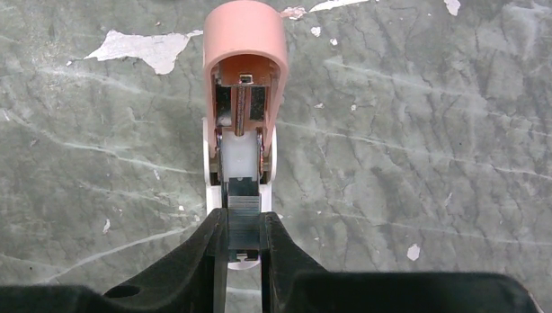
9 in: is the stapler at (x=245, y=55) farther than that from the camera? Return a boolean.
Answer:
False
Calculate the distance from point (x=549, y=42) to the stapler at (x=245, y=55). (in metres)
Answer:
Roughly 0.154 m in a straight line.
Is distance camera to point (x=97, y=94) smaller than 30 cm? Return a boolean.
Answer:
True
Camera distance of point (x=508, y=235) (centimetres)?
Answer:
It's 19.3 cm away.
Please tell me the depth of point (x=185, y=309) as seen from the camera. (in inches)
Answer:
Maybe 2.4 in.
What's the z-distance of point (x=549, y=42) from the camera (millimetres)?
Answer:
It's roughly 180 mm from the lens.
